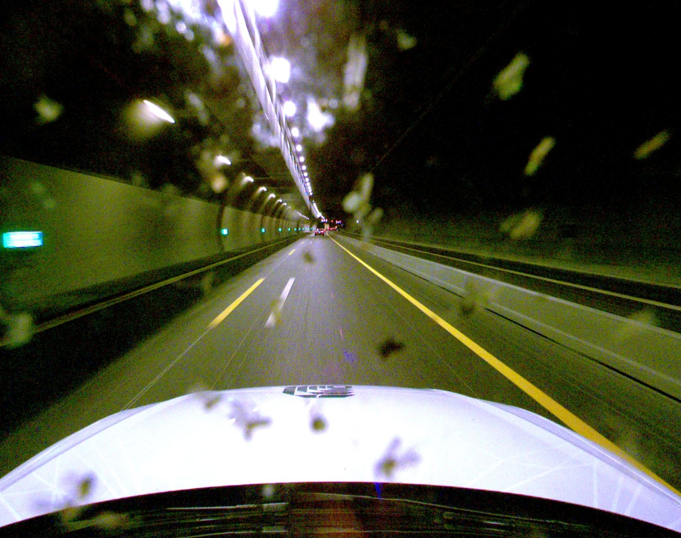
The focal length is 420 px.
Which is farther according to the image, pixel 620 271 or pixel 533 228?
pixel 533 228

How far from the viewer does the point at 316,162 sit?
40.2 m

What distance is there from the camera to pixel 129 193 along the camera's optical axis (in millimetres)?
13499

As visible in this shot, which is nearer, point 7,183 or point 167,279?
point 7,183

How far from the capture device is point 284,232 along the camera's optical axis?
75.6 metres

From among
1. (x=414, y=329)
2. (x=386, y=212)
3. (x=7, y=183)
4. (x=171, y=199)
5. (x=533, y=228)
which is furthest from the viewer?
(x=386, y=212)

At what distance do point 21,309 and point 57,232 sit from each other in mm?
2728

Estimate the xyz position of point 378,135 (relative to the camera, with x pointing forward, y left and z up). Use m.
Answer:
(28.78, -2.54, 9.17)

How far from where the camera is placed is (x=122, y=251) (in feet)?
44.0

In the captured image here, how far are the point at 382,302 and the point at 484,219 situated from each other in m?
20.3

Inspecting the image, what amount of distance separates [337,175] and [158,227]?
37941 millimetres

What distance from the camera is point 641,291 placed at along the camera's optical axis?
1012 cm

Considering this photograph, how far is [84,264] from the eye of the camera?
11034 mm

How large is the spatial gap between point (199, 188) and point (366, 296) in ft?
45.6

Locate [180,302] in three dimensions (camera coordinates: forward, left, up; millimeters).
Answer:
(8921, 3433, -696)

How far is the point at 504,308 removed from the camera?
7285 millimetres

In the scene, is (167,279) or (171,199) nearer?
(167,279)

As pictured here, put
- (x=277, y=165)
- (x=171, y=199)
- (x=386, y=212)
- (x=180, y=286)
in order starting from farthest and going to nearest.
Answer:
(x=386, y=212) > (x=277, y=165) > (x=171, y=199) > (x=180, y=286)

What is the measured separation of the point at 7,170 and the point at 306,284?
731 cm

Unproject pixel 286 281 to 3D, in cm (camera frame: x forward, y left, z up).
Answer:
(1249, 163, -33)

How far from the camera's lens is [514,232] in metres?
23.1

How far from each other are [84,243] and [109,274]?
1.40 meters

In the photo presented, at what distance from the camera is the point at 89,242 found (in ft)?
37.4
